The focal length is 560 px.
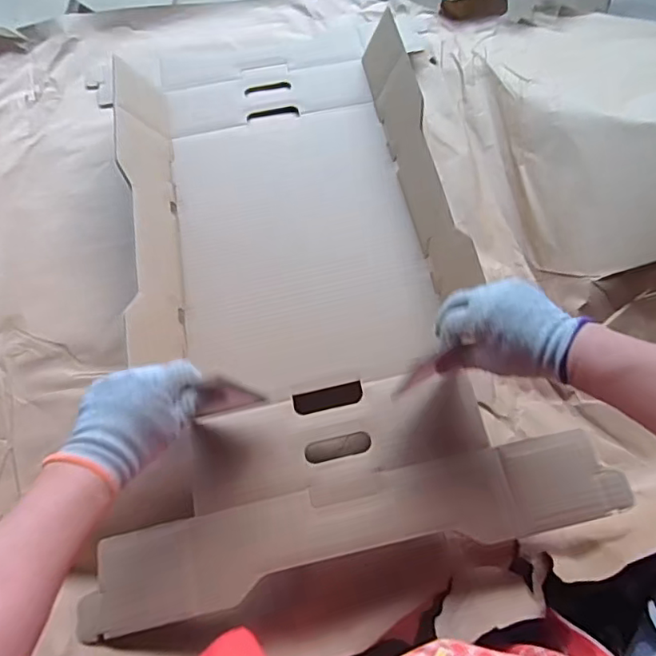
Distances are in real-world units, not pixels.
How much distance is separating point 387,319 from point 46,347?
378mm

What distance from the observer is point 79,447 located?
0.42 m

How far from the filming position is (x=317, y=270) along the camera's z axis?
25.03 inches

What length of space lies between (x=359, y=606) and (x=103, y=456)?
11.92 inches

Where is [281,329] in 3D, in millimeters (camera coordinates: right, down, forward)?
(-49, 1, 608)

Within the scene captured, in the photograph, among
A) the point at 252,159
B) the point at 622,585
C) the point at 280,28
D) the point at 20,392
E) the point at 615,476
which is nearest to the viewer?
the point at 615,476

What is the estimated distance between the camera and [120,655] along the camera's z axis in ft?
1.63

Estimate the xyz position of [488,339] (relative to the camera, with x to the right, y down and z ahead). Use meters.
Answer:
(0.130, 0.009, 0.444)

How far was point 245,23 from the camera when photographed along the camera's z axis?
2.648 feet

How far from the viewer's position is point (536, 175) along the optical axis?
695 mm

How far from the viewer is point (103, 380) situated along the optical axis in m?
0.46

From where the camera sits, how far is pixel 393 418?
0.53 m

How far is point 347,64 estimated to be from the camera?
0.76 meters

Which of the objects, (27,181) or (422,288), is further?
(27,181)

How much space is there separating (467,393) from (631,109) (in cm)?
41.2

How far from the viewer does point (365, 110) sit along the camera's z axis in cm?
71.8

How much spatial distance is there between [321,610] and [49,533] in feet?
0.99

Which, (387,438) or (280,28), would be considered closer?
(387,438)

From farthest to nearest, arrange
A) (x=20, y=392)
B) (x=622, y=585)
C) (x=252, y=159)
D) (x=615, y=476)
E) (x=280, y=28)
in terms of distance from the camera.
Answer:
1. (x=280, y=28)
2. (x=252, y=159)
3. (x=20, y=392)
4. (x=622, y=585)
5. (x=615, y=476)

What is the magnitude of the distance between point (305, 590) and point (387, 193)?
44.0 centimetres

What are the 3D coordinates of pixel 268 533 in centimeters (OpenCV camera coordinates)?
(-5.3, 18.4, 51.4)

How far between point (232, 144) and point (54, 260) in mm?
257
